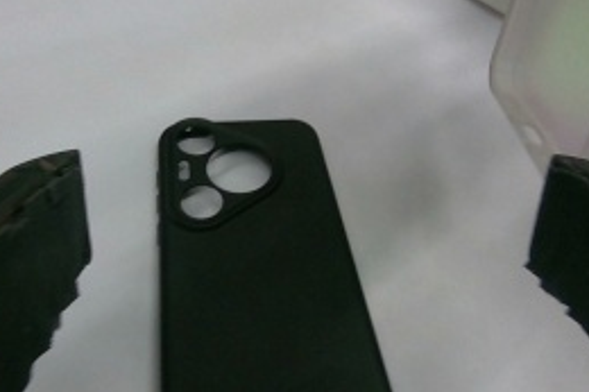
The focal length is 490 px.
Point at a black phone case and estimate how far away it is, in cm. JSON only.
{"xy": [272, 365], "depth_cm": 16.8}
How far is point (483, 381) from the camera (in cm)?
18.1
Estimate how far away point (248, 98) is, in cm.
27.1
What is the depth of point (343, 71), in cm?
29.4
